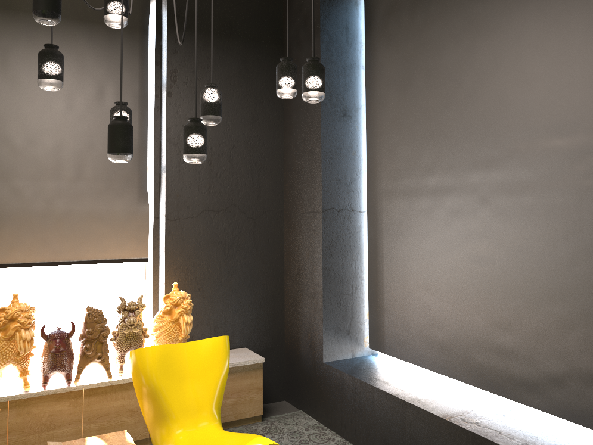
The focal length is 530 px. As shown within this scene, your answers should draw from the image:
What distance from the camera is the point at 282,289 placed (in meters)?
4.92

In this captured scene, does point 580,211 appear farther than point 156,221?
No

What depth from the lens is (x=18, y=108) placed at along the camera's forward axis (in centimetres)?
406

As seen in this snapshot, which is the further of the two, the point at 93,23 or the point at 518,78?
the point at 93,23

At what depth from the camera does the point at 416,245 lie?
3.95 m

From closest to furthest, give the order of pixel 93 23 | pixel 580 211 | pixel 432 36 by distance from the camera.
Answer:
pixel 580 211 → pixel 432 36 → pixel 93 23

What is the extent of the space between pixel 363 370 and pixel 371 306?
1.88ft

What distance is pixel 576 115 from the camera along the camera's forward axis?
110 inches

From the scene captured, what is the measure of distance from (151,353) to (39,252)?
5.05ft

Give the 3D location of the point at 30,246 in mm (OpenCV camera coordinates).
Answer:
(-2061, 182, 4123)

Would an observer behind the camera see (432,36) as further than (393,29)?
No

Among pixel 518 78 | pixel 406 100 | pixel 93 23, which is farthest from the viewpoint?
pixel 93 23

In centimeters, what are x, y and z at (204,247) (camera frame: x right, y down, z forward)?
(-79, 21, 456)

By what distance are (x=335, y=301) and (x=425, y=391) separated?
1.06m

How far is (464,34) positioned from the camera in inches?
137

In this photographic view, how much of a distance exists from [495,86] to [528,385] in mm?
1802

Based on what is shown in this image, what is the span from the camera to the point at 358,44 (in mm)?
4483

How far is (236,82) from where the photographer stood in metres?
4.68

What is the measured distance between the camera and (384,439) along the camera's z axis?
3.64m

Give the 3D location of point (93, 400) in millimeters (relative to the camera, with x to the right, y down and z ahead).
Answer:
(-1414, 1239, 3786)

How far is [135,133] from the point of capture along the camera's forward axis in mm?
4484

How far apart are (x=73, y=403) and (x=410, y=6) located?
3.77m

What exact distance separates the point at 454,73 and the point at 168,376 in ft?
8.94
